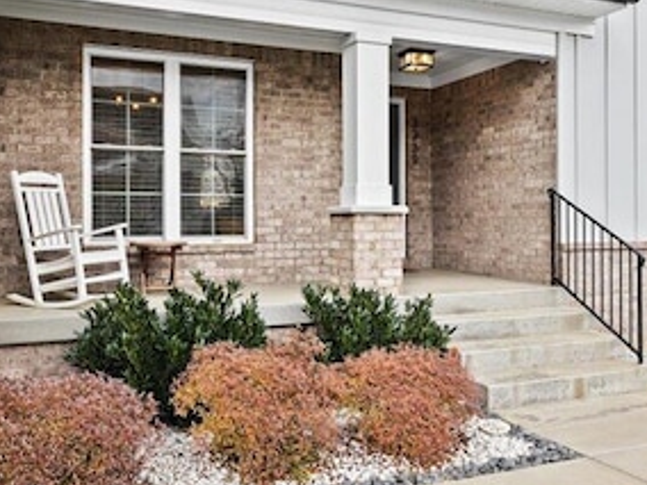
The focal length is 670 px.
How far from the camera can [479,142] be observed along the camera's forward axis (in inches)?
344

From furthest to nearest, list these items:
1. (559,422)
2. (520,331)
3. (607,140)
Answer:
(607,140) > (520,331) > (559,422)

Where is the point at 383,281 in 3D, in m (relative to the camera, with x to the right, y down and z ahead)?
(0.59, 0.38, 6.55)

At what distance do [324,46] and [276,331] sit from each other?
135 inches

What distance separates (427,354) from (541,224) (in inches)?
134

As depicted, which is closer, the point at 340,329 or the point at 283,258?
the point at 340,329

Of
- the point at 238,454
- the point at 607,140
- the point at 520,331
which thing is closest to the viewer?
the point at 238,454

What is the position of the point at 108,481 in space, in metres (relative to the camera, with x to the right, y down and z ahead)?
(-1.19, 1.32, 3.68)

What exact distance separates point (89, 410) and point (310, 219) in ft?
15.4

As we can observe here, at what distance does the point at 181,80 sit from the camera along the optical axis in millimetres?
7472

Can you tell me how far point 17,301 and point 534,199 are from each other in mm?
5665

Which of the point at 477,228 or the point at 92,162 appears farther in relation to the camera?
the point at 477,228

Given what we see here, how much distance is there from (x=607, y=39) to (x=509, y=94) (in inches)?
48.5

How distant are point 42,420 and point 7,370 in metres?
1.53

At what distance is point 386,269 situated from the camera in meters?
6.57

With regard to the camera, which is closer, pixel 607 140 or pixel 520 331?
pixel 520 331

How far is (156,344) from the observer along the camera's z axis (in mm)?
4826

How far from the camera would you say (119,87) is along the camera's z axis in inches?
284

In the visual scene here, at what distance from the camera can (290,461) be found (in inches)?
162

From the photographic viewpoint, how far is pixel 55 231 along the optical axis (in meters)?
5.99

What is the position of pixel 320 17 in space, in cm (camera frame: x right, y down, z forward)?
(-3, -214, 633)

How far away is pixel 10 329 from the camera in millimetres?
4947

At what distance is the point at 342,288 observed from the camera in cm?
669
